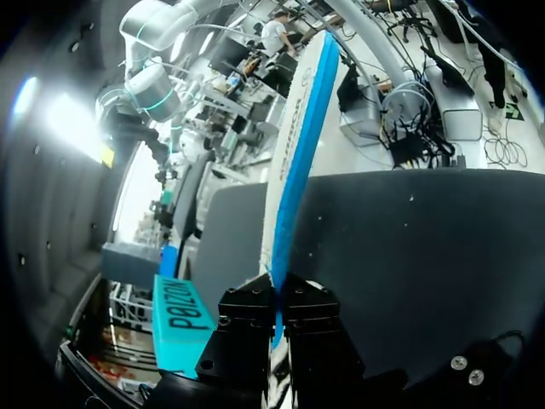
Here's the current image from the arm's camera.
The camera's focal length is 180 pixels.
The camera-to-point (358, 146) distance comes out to 95.8 cm.
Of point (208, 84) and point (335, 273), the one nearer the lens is point (335, 273).
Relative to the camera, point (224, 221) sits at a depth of 51.8 cm.
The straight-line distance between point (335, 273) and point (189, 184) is 167.2 cm.
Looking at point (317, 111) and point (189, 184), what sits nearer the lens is point (317, 111).
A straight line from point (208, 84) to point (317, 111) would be 208.7 cm long.
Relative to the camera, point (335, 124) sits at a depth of 132.2 cm.
